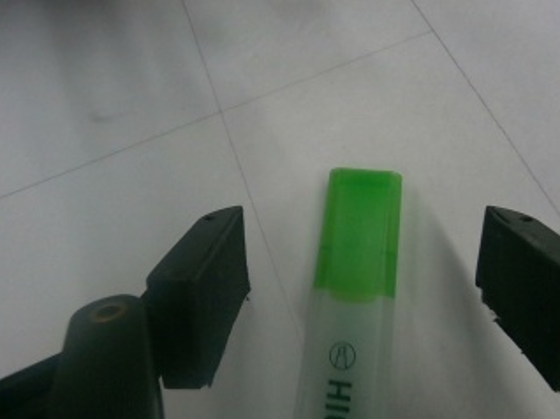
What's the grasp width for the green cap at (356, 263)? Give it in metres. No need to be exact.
0.02
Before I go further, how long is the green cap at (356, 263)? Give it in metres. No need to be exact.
0.04
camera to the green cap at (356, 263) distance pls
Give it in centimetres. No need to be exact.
11
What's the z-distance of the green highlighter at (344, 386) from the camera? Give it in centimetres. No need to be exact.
10
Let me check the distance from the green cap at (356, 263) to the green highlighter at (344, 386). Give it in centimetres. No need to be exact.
3
